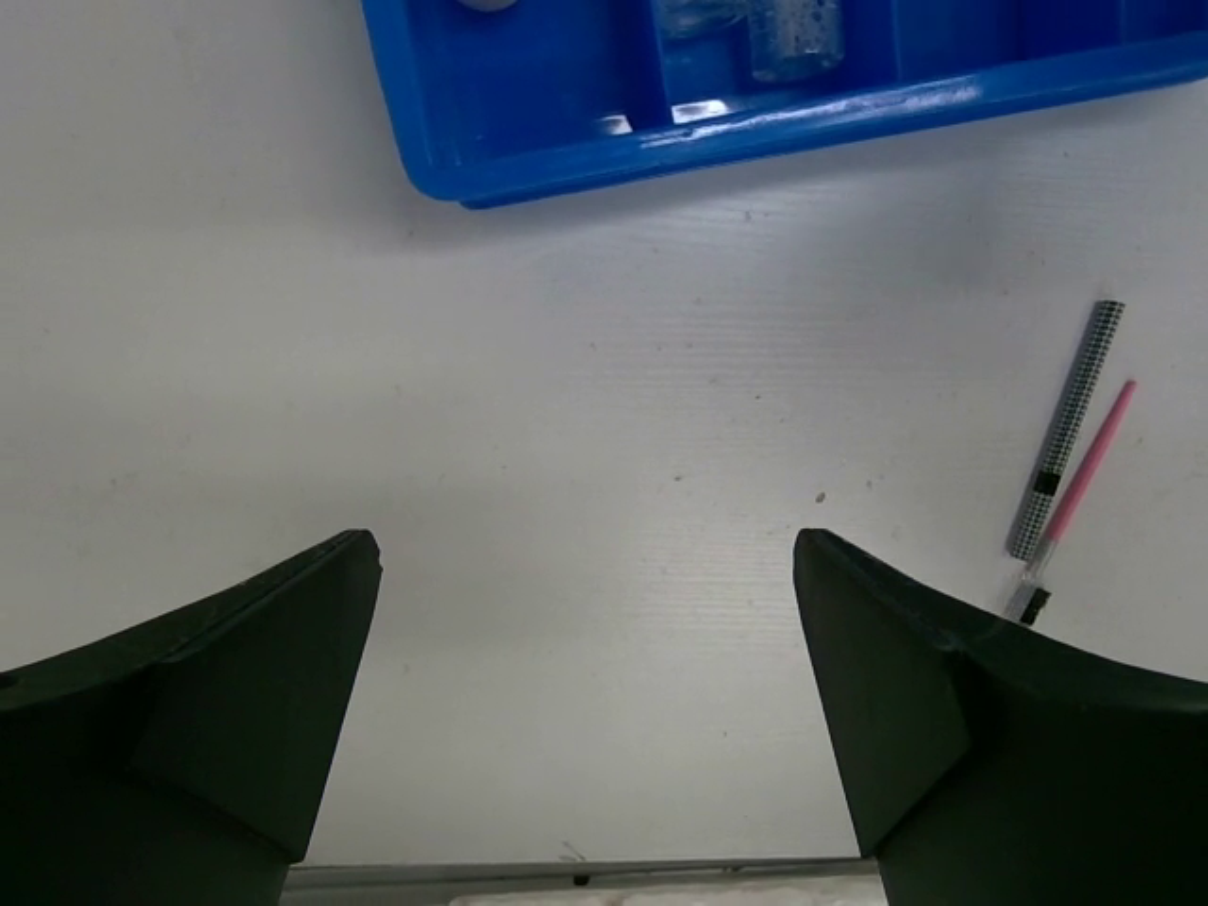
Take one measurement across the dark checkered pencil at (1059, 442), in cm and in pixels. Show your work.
Actual span ≈ 12.9 cm
Endpoints: (1018, 557), (1111, 302)
Span in the image = √((1111 − 1018)² + (557 − 302)²) = 271 px
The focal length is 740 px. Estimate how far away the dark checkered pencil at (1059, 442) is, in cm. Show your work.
Distance = focal length × actual span / span in the image = 740 × 12.9 / 271 = 35.2 cm
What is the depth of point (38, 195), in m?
0.310
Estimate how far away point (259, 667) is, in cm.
9.9
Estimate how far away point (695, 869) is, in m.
0.406
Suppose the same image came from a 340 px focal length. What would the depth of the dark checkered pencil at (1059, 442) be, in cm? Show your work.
Distance = focal length × actual span / span in the image = 340 × 12.9 / 271 = 16.2 cm
